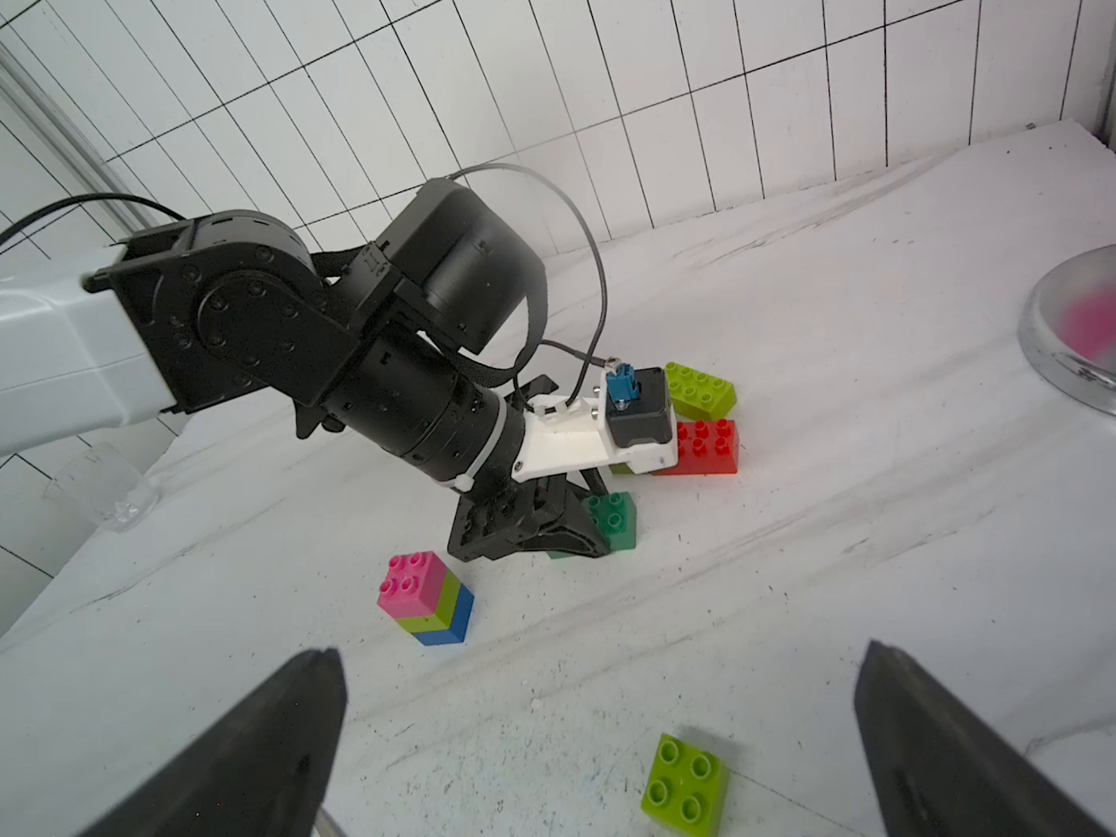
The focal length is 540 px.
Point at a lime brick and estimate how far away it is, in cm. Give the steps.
Position in the image: (685, 791)
Edge pixels: (648, 780), (723, 803)
Span in pixels = sqrt((723 - 648)^2 + (803 - 780)^2) = 78 px
True span ≈ 3.5 cm
Distance from the camera = focal length * true span / span in pixels = 540 * 3.5 / 78 = 24.2 cm
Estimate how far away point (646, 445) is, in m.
0.29
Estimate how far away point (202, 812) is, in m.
0.07
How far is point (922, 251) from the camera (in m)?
0.48
